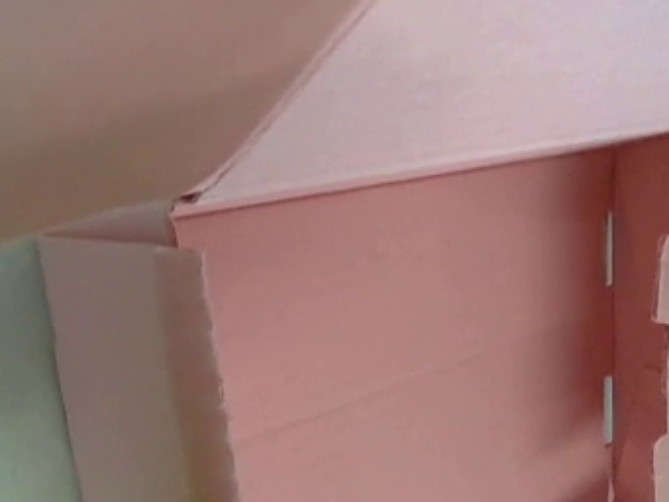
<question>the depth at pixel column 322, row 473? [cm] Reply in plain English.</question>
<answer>Seen from the camera, pixel column 322, row 473 lies at a depth of 15.0 centimeters.</answer>
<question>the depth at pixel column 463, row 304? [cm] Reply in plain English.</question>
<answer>Seen from the camera, pixel column 463, row 304 lies at a depth of 17.1 centimeters.</answer>
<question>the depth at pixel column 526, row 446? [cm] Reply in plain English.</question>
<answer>Seen from the camera, pixel column 526, row 446 lies at a depth of 18.9 centimeters.</answer>
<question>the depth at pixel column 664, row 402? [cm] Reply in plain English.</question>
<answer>Seen from the camera, pixel column 664, row 402 lies at a depth of 17.4 centimeters.</answer>
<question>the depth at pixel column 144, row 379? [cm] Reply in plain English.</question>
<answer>Seen from the camera, pixel column 144, row 379 lies at a depth of 8.7 centimeters.</answer>
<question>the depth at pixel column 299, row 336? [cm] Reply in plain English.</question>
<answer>Seen from the camera, pixel column 299, row 336 lies at a depth of 14.3 centimeters.</answer>
